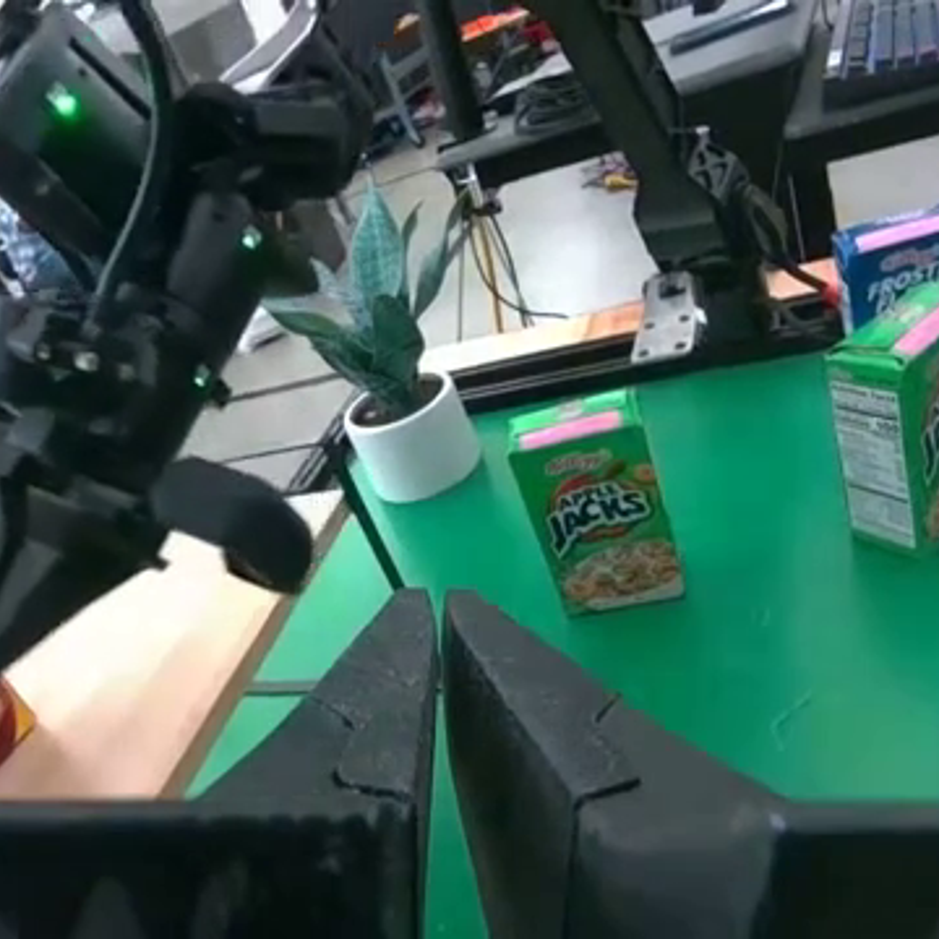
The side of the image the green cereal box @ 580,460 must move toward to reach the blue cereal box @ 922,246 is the right.
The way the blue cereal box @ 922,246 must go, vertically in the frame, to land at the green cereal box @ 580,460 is down.
